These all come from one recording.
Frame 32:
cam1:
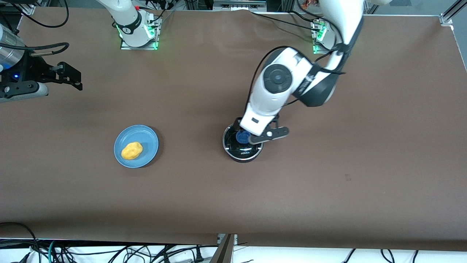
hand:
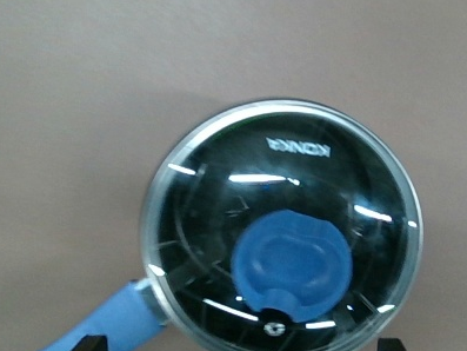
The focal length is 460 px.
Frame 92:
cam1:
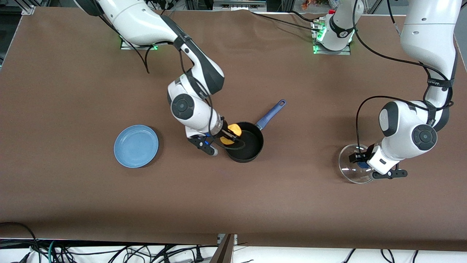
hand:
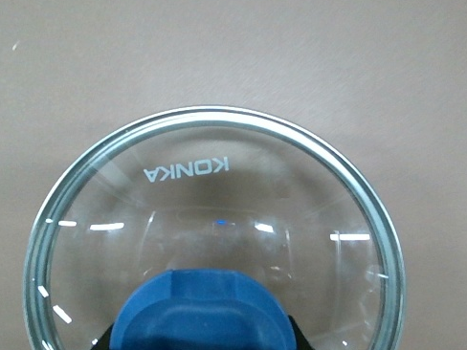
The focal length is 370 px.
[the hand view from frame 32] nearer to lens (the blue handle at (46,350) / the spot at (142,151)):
the blue handle at (46,350)
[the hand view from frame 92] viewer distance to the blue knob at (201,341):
12 cm
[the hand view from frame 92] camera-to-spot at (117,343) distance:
12 cm
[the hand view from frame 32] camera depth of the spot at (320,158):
26 cm
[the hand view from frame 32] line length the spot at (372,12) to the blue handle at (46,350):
33 cm
